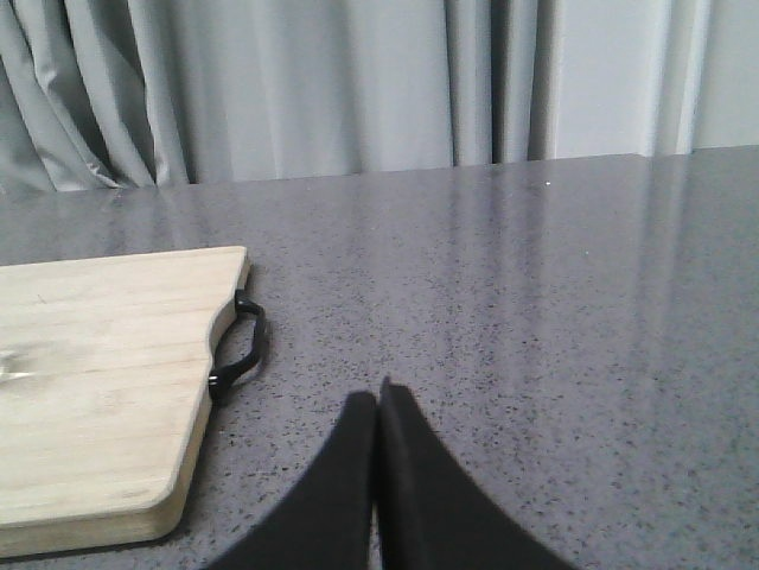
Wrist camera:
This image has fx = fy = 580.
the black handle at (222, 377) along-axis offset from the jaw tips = 15 centimetres.
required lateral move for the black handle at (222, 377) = Left.
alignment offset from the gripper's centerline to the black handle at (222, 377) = 8 centimetres to the left, 8 centimetres down.
